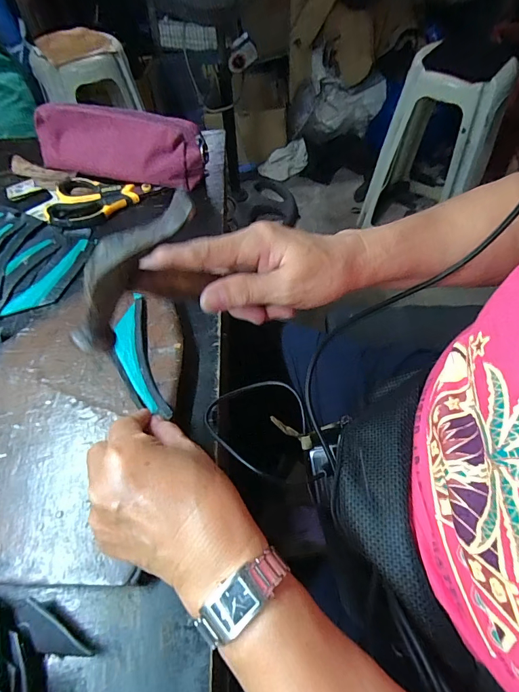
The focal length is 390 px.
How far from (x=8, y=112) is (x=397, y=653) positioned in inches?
77.05

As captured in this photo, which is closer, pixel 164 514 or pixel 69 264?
pixel 164 514

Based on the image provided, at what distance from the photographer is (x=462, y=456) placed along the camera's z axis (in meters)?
0.224

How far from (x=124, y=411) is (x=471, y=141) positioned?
1284 mm

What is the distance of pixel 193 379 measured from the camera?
35.2 centimetres

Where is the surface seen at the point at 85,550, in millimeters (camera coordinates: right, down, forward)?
(-116, 137, 257)

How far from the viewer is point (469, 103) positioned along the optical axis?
107.3cm

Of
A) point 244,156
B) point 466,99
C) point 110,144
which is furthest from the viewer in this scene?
point 244,156

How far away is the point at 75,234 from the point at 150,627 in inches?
16.22

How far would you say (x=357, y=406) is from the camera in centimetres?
43.6

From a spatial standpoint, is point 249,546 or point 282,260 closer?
point 249,546

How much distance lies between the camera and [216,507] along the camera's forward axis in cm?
21.4

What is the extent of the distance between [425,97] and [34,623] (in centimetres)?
136.3

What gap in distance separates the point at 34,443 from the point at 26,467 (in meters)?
0.019

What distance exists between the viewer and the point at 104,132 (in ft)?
1.626

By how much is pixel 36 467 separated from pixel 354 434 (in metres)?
0.250

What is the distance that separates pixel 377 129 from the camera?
1.692 metres

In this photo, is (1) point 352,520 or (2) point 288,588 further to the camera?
(1) point 352,520

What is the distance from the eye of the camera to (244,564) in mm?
200

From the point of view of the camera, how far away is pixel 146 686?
22.8 centimetres

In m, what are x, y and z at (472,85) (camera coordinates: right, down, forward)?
(0.552, -0.668, 1.041)

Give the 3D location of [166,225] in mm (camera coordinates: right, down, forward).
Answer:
(-51, -66, 222)

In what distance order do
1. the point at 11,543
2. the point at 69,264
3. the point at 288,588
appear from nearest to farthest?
the point at 288,588
the point at 11,543
the point at 69,264
